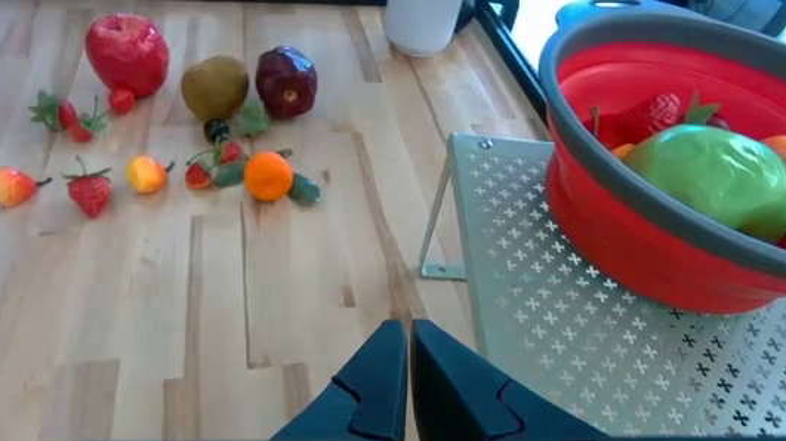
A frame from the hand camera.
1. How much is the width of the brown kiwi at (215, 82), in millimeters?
Probably around 66 mm.
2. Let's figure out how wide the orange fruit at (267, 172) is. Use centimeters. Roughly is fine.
I'd estimate 4 cm.
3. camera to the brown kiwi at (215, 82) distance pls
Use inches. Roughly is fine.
Approximately 19 in.
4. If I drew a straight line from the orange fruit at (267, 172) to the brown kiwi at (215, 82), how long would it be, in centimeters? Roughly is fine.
It's about 13 cm.
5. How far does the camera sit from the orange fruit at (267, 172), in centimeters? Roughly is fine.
Somewhere near 43 cm.
